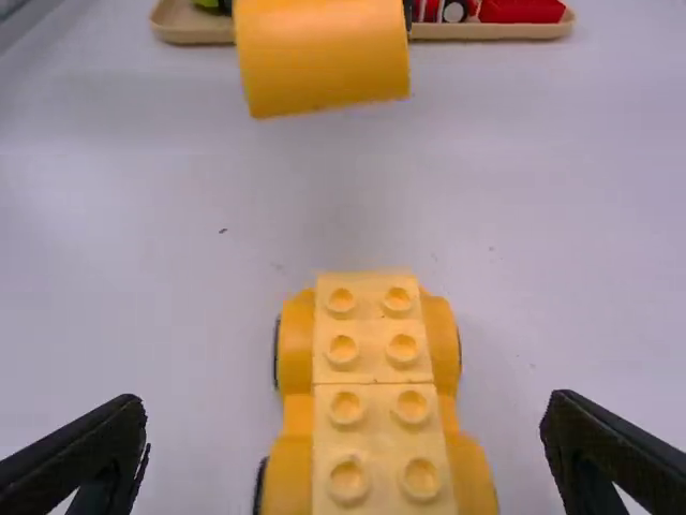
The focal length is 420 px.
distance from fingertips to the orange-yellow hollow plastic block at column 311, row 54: 0.08 m
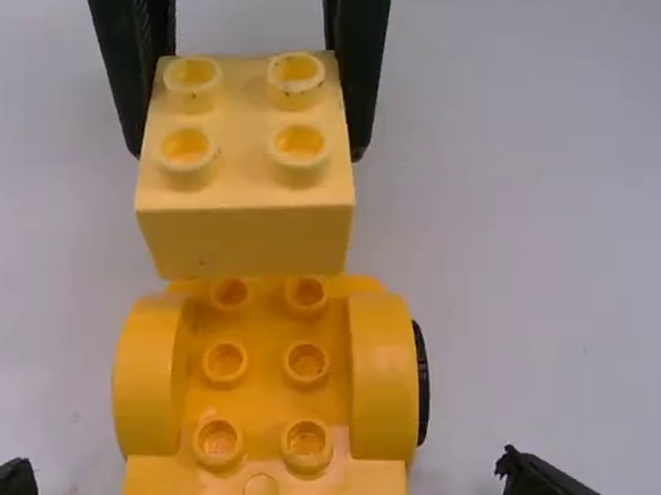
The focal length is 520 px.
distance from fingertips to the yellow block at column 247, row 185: 0.05 m
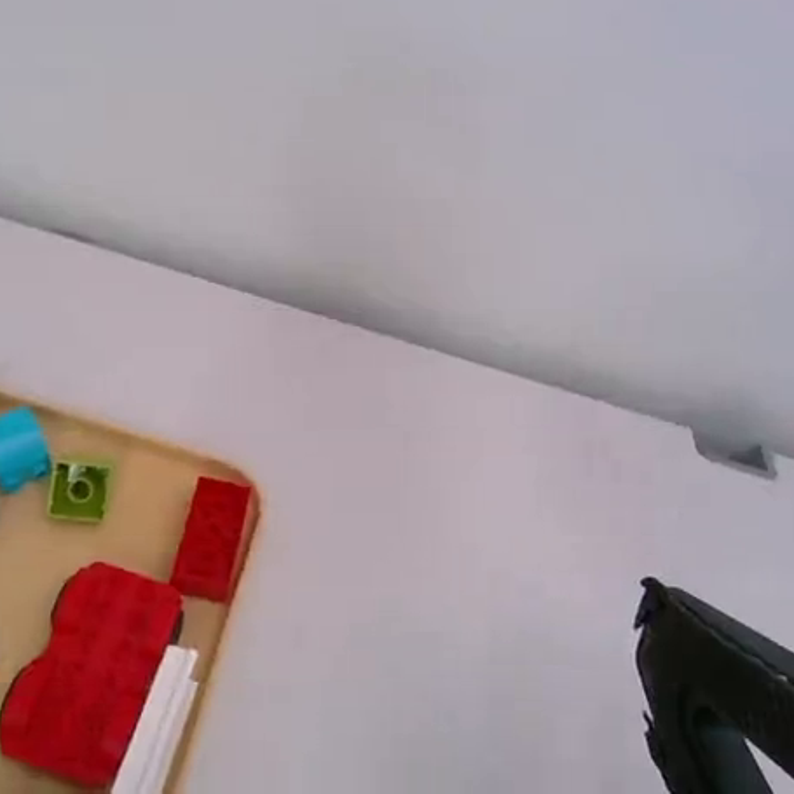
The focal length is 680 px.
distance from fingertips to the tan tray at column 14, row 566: 0.32 m
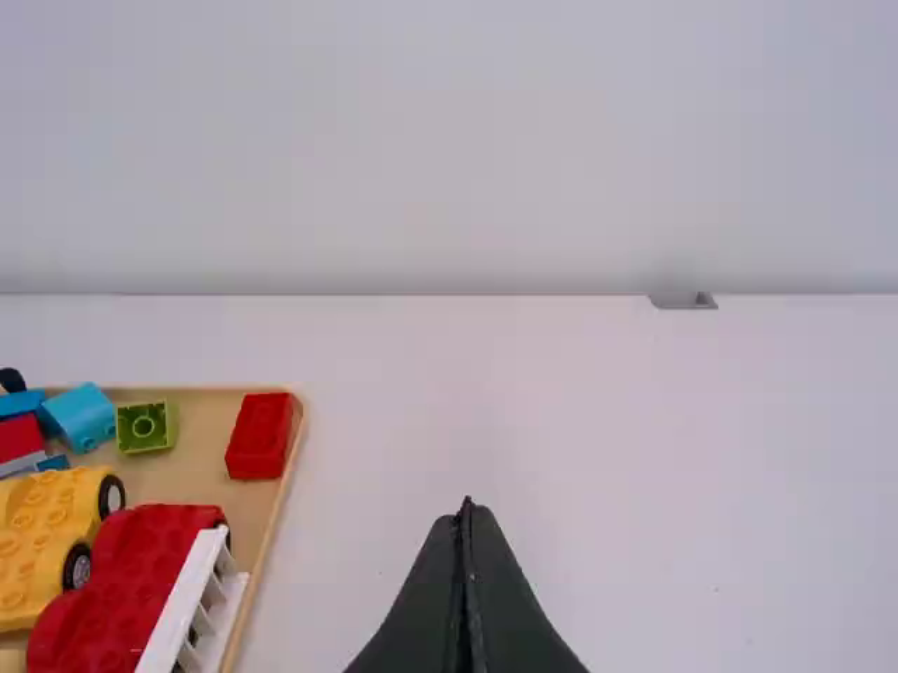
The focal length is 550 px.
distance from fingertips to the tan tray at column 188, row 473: 0.32 m
